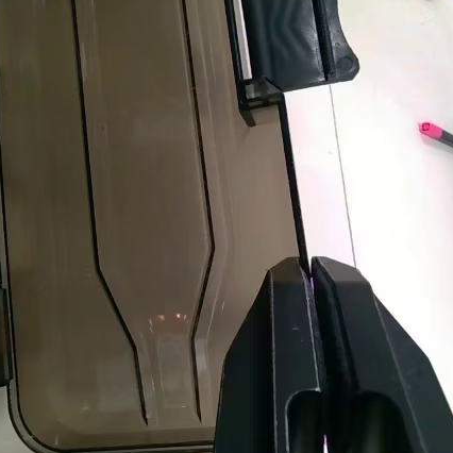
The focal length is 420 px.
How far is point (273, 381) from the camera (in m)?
0.062
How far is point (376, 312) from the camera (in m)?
0.070
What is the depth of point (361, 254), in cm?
29.1
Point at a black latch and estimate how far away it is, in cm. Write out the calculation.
Location: (298, 49)
Opposite edges: (232, 59), (347, 44)
Size in the image = √((347 - 232)² + (59 - 44)²) = 116 px
Physical size ≈ 3.0 cm
Distance from the camera = focal length · physical size / size in the image = 420 · 3.0 / 116 = 10.9 cm
